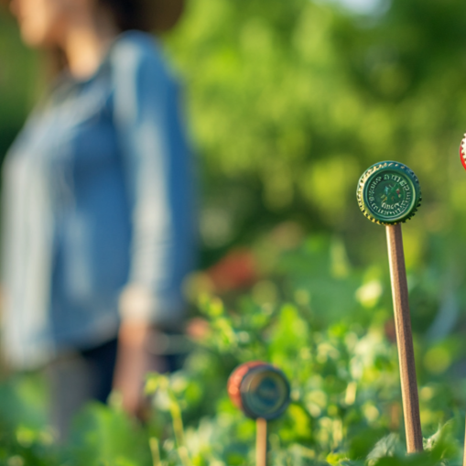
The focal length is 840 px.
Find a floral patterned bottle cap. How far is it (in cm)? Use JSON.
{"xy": [388, 193], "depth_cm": 40.6}
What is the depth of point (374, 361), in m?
0.517
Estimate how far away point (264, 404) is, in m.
0.438
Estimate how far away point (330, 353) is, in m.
0.525
